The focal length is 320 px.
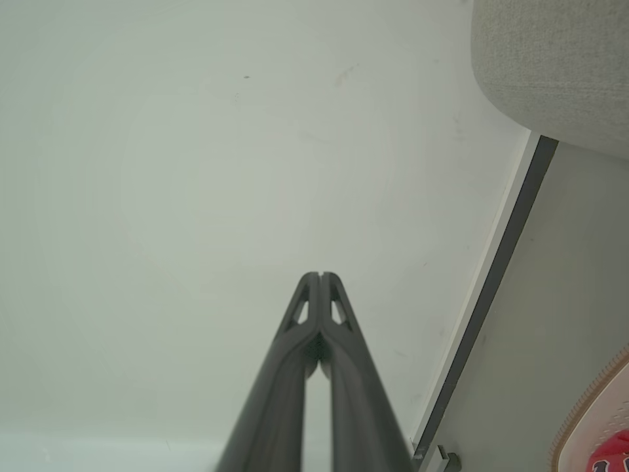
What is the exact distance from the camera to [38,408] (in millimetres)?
897

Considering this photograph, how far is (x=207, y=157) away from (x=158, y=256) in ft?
0.820

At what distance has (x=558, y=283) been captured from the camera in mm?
586

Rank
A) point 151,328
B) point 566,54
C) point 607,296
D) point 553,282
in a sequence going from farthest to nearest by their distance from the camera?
point 151,328
point 553,282
point 607,296
point 566,54

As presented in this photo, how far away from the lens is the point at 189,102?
574 millimetres

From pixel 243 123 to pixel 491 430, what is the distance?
88.3 cm

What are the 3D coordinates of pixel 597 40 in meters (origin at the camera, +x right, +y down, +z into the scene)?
(0.168, -0.116, 0.185)

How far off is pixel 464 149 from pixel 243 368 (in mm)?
747

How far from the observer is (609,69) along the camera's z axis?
183 mm

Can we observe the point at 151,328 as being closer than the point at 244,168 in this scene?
No

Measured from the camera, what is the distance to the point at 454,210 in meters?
0.670

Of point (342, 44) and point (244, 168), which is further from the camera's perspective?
point (244, 168)

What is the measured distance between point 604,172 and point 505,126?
183 millimetres

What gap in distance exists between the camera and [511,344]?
69.8 centimetres

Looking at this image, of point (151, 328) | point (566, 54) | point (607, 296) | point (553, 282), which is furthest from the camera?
point (151, 328)

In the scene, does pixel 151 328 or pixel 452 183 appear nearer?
pixel 452 183

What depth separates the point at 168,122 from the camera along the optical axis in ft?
1.924

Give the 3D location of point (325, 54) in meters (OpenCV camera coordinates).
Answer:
(0.019, -0.297, 0.548)

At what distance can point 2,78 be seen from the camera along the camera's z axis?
548 millimetres

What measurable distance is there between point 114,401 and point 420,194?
992mm

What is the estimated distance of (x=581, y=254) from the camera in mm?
544

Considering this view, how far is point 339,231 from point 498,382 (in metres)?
0.532

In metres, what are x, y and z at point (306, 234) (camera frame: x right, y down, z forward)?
(-0.018, -0.003, 0.682)
